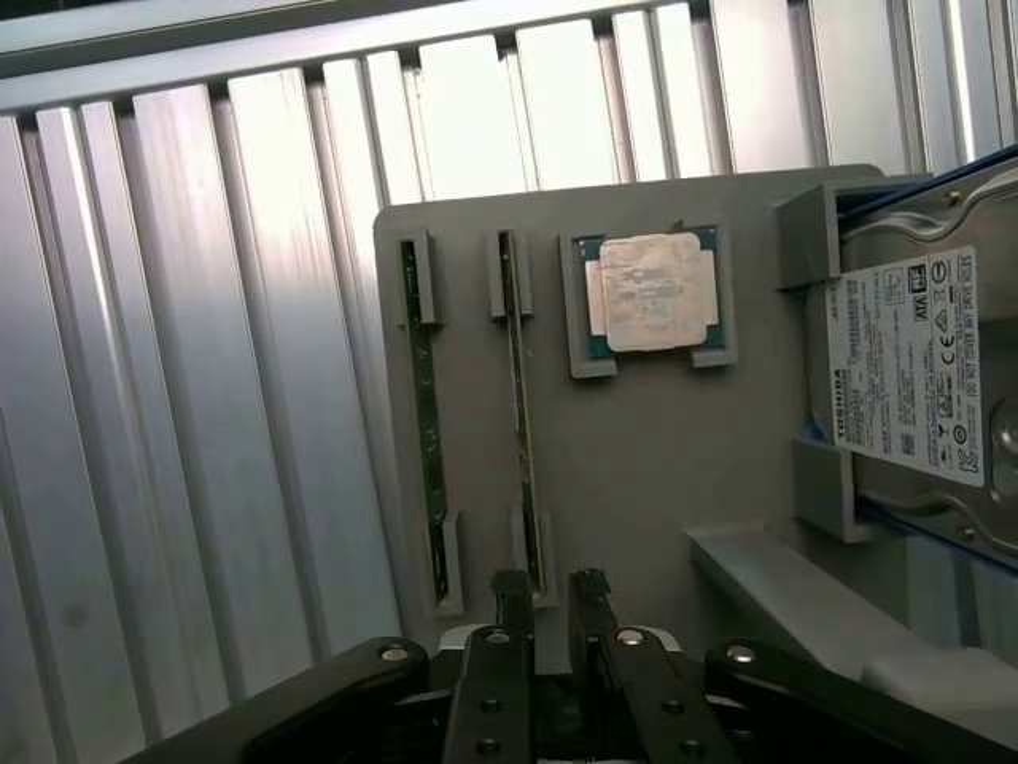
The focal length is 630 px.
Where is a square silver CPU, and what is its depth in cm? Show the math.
Pixel: (654, 295)
Endpoints: (654, 234), (661, 348)
Span in pixels = √((661 - 654)² + (348 - 234)²) = 114 px
Actual span ≈ 4.3 cm
Distance = focal length × actual span / span in pixels = 630 × 4.3 / 114 = 23.8 cm
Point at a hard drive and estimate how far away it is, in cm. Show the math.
Pixel: (923, 382)
Endpoints: (912, 194), (912, 524)
Span in pixels = 524 - 194 = 330 px
Actual span ≈ 10.1 cm
Distance = focal length × actual span / span in pixels = 630 × 10.1 / 330 = 19.3 cm
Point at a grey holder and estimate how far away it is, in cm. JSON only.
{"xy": [638, 463], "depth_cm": 25.5}
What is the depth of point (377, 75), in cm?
25.6
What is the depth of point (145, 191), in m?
0.259
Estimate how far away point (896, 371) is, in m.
0.190
